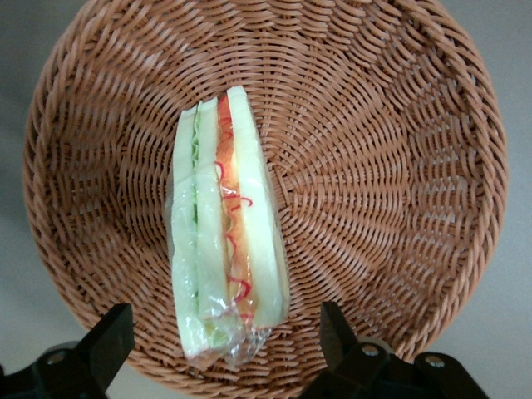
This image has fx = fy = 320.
- Which vertical line of a 3x3 composition grid lies closer to the round reddish-brown wicker basket at pixel (x=399, y=166): right or left?
- Right
- Should the operator aim the camera further right or left to push the round reddish-brown wicker basket at pixel (x=399, y=166) out of the frame sooner?
- Left
